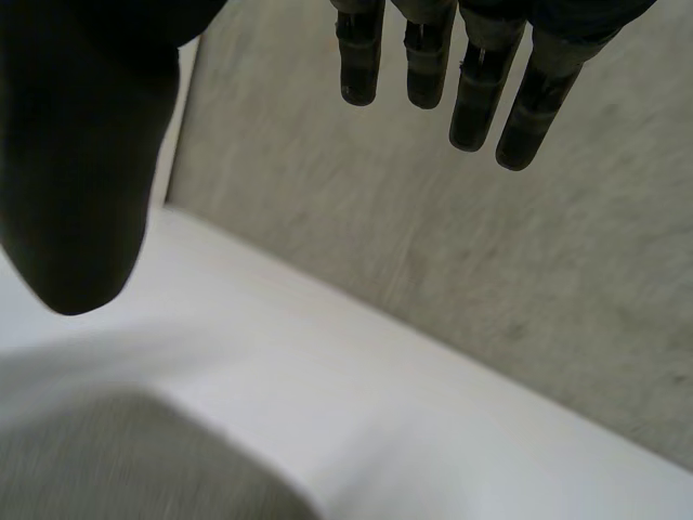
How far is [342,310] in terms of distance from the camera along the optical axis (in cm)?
70.1

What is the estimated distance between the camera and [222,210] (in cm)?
90.6

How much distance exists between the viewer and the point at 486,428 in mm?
493

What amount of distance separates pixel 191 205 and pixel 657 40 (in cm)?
85.7

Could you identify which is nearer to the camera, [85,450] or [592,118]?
[85,450]

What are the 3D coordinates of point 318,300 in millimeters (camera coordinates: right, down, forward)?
(-39, 73, 709)

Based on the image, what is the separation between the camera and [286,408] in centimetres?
41.2

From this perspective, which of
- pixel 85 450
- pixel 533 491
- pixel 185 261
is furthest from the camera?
pixel 185 261

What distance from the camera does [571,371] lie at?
1.987 feet

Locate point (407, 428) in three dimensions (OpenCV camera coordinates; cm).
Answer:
(6.8, 18.0, 44.6)

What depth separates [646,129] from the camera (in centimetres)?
54.0

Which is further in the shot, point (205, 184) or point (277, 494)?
point (205, 184)

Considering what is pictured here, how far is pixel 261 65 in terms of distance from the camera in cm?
82.6

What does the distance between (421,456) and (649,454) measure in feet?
1.203

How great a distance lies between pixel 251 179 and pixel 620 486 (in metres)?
0.750

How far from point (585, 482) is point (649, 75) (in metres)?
0.496

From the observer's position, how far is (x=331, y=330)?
61.2cm
